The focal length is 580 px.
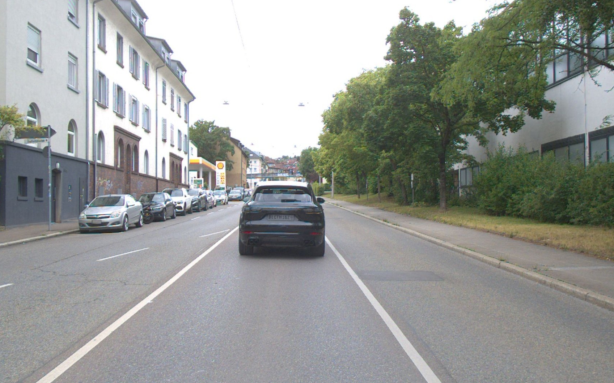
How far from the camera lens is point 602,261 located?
1127cm

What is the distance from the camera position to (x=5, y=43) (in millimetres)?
21433

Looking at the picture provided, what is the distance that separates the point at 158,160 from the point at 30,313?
40.8 m

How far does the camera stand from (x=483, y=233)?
60.1 feet

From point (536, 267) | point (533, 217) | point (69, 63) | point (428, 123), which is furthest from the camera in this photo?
point (428, 123)

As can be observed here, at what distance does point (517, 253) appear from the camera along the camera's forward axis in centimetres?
1312

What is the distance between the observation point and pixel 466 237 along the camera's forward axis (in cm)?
1687

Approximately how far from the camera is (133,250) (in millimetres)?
14673

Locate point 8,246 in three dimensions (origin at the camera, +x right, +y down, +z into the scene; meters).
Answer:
(-8.69, 1.54, 16.93)

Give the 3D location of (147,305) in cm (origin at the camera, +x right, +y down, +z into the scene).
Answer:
(-210, 143, 767)

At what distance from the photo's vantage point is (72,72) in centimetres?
2872

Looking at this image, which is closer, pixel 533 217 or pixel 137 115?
pixel 533 217

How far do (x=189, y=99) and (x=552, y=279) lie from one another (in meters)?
54.7

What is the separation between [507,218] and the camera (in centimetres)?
2274

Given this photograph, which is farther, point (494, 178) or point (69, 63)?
point (69, 63)

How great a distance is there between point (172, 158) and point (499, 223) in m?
37.7

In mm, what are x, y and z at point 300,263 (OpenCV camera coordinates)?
(-144, 1414, 11984)

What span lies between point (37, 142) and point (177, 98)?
112 feet

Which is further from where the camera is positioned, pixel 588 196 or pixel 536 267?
pixel 588 196

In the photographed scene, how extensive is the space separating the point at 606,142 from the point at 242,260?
17459 millimetres

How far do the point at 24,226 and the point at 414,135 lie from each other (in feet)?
57.2

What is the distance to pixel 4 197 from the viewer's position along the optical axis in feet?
69.8

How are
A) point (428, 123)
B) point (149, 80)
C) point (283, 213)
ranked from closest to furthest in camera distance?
point (283, 213), point (428, 123), point (149, 80)
